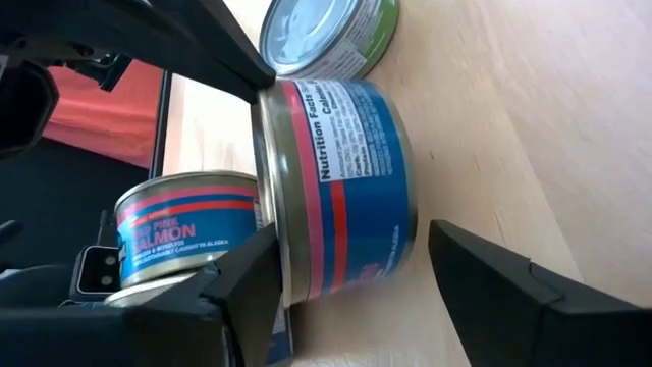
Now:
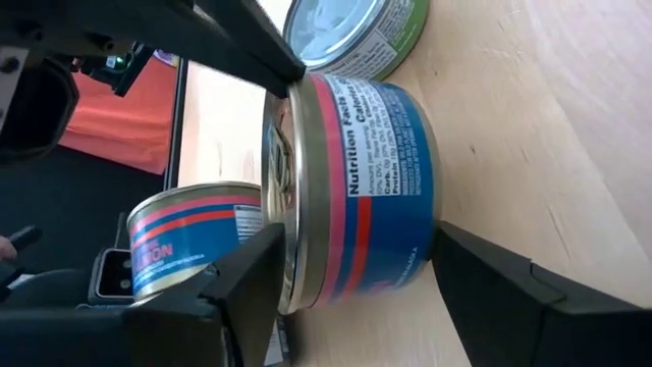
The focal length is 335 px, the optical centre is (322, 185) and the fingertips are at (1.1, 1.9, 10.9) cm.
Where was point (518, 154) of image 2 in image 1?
[471, 162]
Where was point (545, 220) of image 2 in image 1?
[492, 223]
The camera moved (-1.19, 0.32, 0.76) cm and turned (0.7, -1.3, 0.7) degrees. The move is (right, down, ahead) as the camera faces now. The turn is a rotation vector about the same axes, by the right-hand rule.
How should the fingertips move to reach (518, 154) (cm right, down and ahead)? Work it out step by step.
Same point in image 1: (471, 162)
Lens distortion: small
Corrected for the turn = (471, 162) rotated by (-0.7, 1.3, -0.7) degrees = (480, 164)
Shift in x = 480 - 518 = -38 px
Pixels from centre = 480 - 322 = 158 px
Depth = (focal length × move right - pixels from centre × move ahead) / shift = (335 × (-1.19) - 158 × 0.76) / (-38) = (-398.65 - 120.08) / (-38) = -518.73 / (-38) = 13.7 cm
Right of the camera = (x - centre x) × depth / focal length = (518 - 322) × 13.7 / 335 = 8.0 cm
Down from the camera = (y - centre y) × depth / focal length = (154 - 185) × 13.7 / 335 = -1.3 cm
From the fingertips = (right, down, depth) - fingertips = (8.0, -1.3, 13.7) - (1.1, 1.9, 10.9) = (6.9, -3.2, 2.8) cm
Between the fingers? no
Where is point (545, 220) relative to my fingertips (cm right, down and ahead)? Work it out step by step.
Same point in image 1: (492, 223)
Lens distortion: small
Corrected for the turn = (492, 223) rotated by (-0.7, 1.3, -0.7) degrees = (502, 225)
Shift in x = 502 - 545 = -43 px
Pixels from centre = 502 - 322 = 180 px
Depth = (focal length × move right - pixels from centre × move ahead) / shift = (335 × (-1.19) - 180 × 0.76) / (-43) = (-398.65 - 136.8) / (-43) = -535.45 / (-43) = 12.5 cm
Right of the camera ≈ 8.5 cm
Down from the camera ≈ 1.3 cm
From the fingertips = (right, down, depth) - fingertips = (8.5, 1.3, 12.5) - (1.1, 1.9, 10.9) = (7.4, -0.6, 1.6) cm
Between the fingers? no
